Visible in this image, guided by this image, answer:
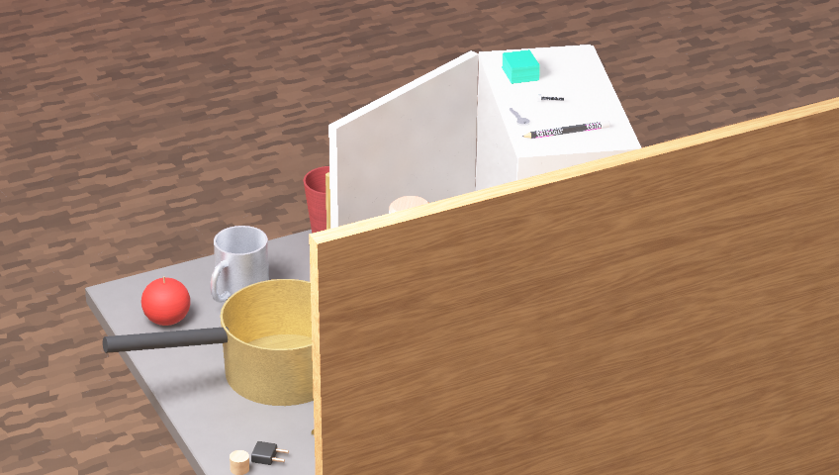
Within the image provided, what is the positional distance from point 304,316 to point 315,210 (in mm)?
233

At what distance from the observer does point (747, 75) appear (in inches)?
204.87

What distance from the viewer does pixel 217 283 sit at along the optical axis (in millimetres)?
3053

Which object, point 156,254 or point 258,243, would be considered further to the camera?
point 156,254

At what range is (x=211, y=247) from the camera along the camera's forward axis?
455.1cm

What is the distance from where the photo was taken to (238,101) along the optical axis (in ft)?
16.671

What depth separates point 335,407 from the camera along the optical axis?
2.279m

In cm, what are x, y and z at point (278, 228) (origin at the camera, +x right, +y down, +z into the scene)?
(-30.3, -2.0, 461.8)

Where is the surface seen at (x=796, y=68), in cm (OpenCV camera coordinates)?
(92.1, -41.1, 523.5)

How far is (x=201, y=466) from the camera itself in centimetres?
280.4

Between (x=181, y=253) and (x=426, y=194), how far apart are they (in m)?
1.483

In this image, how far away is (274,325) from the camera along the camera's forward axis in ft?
9.957

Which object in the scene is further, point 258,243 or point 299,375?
point 258,243

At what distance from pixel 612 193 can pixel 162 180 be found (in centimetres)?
259.3

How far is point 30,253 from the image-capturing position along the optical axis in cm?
452.7

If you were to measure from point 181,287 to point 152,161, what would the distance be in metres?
1.833

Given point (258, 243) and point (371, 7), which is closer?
point (258, 243)
